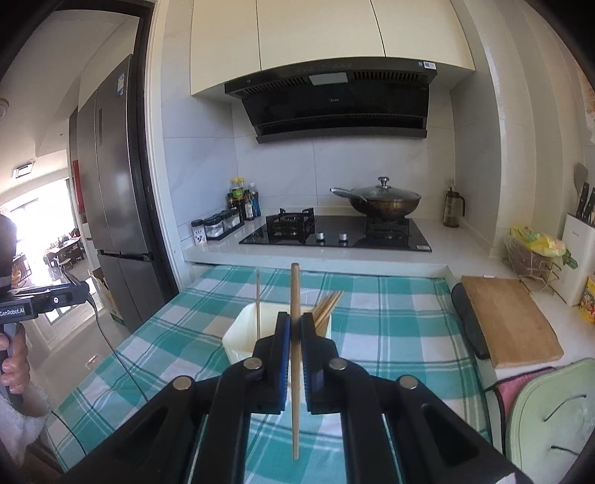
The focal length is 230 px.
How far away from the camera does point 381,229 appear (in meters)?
0.852

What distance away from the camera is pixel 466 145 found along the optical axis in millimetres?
729

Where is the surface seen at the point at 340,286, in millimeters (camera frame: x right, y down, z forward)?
(138, 86, 665)

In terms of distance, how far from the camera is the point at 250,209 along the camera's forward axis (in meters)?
1.248

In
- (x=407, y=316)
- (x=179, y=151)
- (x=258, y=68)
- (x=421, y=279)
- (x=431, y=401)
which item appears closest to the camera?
(x=431, y=401)

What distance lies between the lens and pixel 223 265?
2.832 feet

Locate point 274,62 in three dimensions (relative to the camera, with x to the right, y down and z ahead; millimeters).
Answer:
(-75, -773, 659)

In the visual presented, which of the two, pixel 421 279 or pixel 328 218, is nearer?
pixel 421 279

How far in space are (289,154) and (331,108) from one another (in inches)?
14.80

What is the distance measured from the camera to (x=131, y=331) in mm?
1489

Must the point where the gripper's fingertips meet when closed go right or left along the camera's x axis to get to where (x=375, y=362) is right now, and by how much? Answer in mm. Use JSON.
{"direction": "right", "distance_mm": 161}

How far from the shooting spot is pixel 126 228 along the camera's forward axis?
36.66 inches

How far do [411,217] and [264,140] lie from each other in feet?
2.905

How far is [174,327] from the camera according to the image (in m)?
0.545

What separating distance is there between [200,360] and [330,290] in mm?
401

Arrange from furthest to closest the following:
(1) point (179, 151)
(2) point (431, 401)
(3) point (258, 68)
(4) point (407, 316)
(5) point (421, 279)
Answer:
(1) point (179, 151) → (3) point (258, 68) → (5) point (421, 279) → (4) point (407, 316) → (2) point (431, 401)

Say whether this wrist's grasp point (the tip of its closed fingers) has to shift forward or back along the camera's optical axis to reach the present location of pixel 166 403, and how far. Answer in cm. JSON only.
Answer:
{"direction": "back", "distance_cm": 7.9}

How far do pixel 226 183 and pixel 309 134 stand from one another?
0.528 metres

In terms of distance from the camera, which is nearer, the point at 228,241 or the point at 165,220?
the point at 165,220

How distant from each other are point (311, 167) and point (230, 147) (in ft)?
1.604

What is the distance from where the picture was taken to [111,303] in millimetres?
1510

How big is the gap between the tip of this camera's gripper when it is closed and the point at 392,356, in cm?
37.8

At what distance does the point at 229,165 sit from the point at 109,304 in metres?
1.657

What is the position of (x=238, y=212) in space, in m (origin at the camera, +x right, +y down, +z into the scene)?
(-0.291, -0.242, 1.179)

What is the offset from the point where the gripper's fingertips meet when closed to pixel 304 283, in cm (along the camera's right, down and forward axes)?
(3.3, 4.4, 56.7)

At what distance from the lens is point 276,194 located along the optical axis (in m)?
1.292

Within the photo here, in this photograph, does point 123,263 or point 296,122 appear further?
point 123,263
